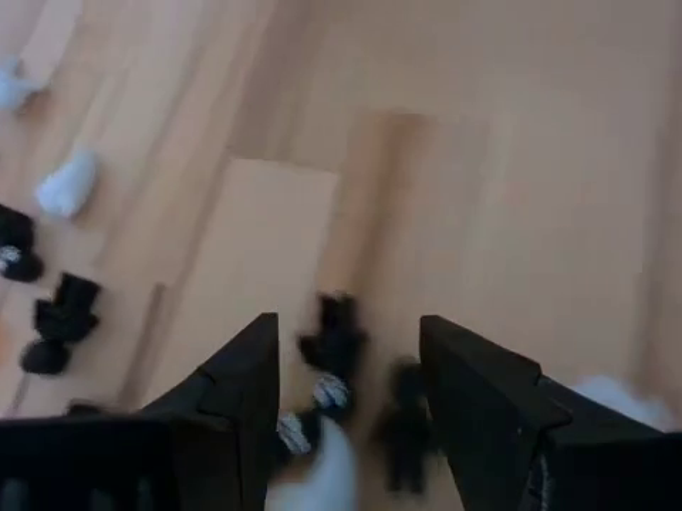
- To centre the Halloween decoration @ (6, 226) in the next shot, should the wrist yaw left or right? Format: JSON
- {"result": "left"}
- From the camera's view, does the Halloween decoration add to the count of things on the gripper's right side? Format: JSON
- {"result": "no"}
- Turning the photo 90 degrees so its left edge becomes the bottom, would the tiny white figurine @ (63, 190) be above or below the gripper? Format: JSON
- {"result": "below"}
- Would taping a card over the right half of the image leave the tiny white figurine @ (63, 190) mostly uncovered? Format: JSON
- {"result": "yes"}
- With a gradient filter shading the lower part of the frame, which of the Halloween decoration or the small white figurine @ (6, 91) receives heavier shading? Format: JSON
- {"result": "the Halloween decoration"}
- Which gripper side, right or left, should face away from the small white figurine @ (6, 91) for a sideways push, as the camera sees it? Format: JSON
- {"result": "right"}
